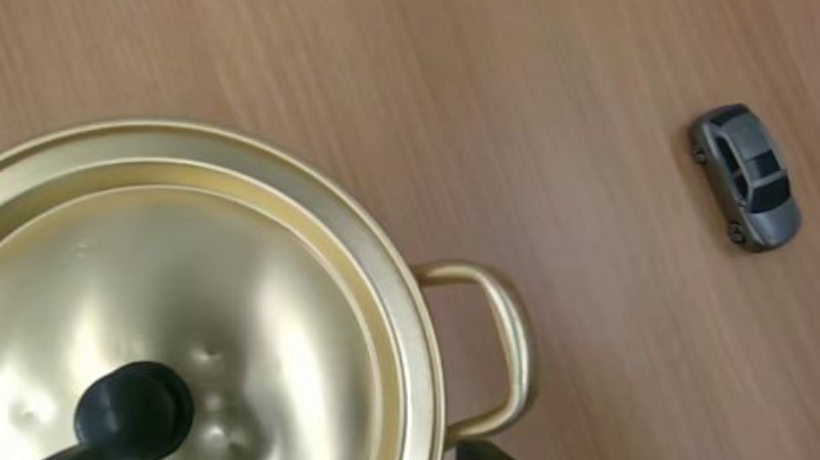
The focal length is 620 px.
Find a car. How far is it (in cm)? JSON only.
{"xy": [733, 148], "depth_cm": 26.7}
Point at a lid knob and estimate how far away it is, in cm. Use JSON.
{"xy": [136, 413], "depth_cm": 15.4}
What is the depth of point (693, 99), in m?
0.291
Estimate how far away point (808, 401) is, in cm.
28.0
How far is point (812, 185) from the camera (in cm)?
29.4
